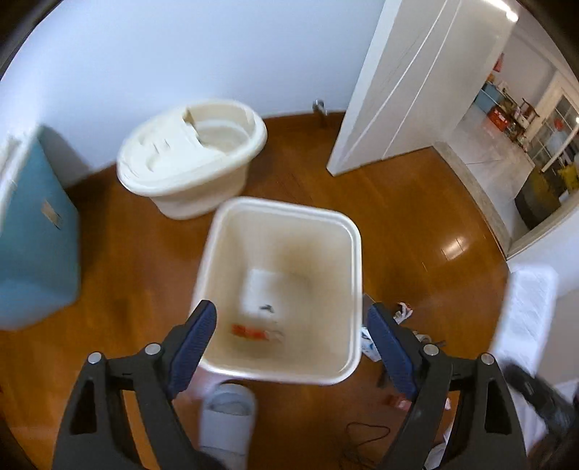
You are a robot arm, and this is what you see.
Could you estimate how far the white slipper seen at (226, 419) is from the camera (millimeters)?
About 337mm
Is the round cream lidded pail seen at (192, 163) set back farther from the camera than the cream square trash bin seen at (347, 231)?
Yes
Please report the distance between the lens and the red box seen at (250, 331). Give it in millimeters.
About 460mm
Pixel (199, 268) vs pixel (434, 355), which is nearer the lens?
Pixel (434, 355)
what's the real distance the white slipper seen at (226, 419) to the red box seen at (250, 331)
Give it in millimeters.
About 212mm
